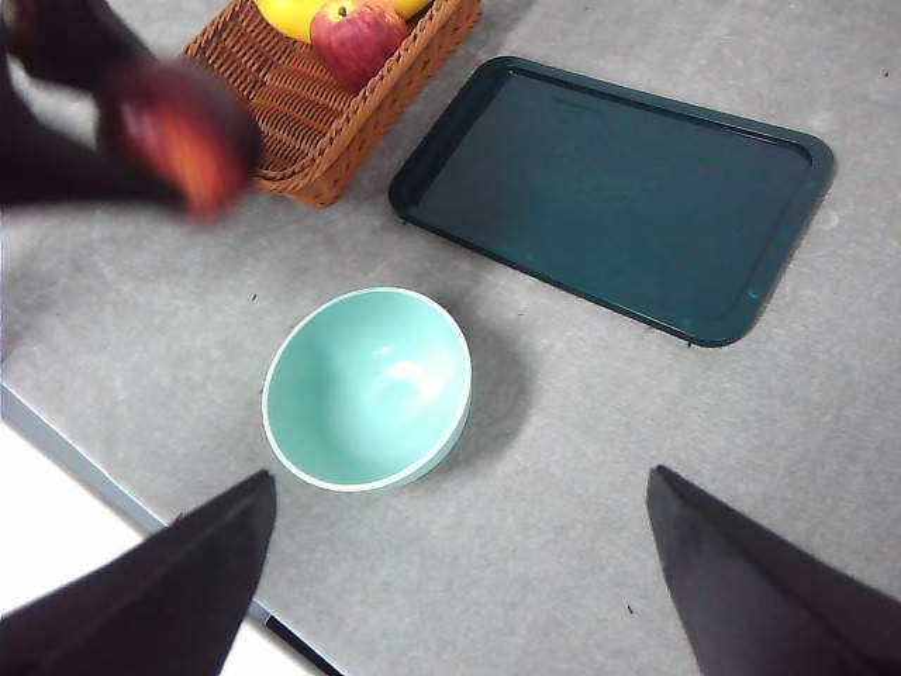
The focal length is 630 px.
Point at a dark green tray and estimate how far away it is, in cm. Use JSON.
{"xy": [613, 190], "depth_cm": 43.2}
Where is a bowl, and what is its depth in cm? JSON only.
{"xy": [369, 387], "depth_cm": 40.8}
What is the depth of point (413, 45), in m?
0.46
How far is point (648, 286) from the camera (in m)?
0.39
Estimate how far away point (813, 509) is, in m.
0.32
